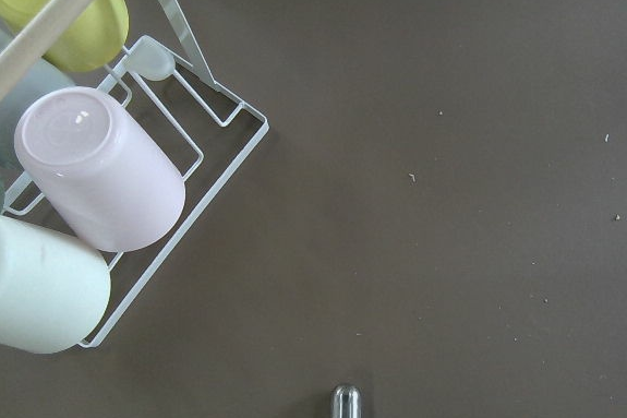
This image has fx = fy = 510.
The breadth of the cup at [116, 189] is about 0.064 metres.
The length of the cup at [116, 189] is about 0.099 metres.
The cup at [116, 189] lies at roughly 0.274 metres from the camera.
